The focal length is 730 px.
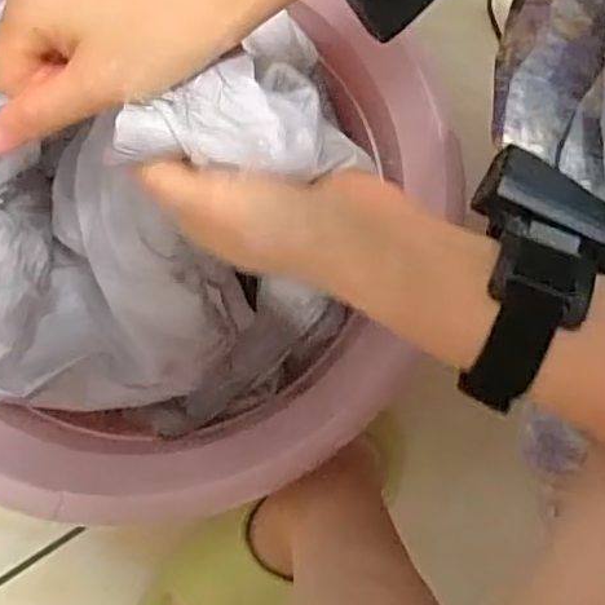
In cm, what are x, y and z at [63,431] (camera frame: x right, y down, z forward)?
(-17.6, 9.0, 55.7)

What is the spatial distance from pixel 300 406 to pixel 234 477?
63mm

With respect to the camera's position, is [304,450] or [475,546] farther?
[475,546]

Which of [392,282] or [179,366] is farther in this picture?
[179,366]

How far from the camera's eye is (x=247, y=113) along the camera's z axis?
0.289m

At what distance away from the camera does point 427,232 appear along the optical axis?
284mm

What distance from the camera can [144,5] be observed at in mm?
270

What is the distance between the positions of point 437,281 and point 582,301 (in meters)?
0.052

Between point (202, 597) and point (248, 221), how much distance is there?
437 mm

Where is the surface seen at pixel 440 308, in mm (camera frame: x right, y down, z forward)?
(51, 0, 274)

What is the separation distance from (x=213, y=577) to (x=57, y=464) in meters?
0.200

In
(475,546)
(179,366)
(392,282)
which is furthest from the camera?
(475,546)

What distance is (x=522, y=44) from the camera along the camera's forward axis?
20.28 inches

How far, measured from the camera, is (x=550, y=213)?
0.983ft

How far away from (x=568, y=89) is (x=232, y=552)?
0.459 meters

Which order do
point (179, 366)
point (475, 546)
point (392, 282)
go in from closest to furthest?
point (392, 282) < point (179, 366) < point (475, 546)

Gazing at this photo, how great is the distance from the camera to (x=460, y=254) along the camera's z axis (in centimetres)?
27.9

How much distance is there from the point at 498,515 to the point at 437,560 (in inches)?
2.78

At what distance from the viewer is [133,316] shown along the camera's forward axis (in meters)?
0.452

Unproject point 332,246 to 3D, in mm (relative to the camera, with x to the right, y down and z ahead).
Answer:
(11, -22, 271)

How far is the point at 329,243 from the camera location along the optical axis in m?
0.271

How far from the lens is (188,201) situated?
281 millimetres
